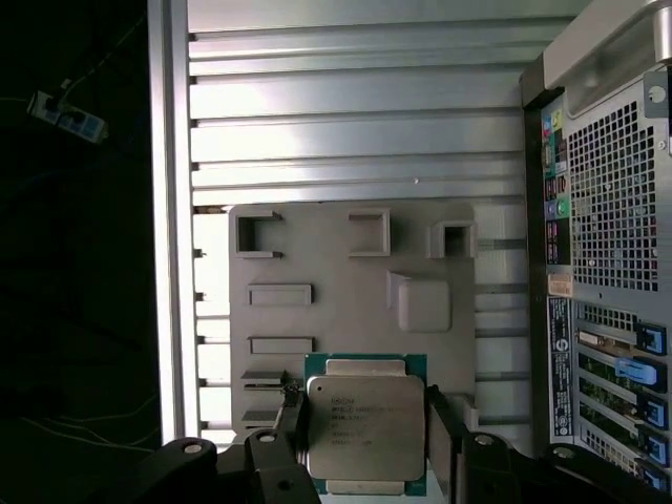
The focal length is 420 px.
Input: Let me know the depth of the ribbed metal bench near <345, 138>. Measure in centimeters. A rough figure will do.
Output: 37 cm
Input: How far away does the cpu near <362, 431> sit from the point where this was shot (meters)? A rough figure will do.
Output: 0.15 m
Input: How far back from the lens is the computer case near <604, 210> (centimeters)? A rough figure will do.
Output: 27 cm
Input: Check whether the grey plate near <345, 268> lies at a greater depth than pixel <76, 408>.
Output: Nope
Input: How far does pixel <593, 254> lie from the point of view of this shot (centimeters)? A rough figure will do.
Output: 29 cm
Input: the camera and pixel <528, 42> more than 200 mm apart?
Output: Yep
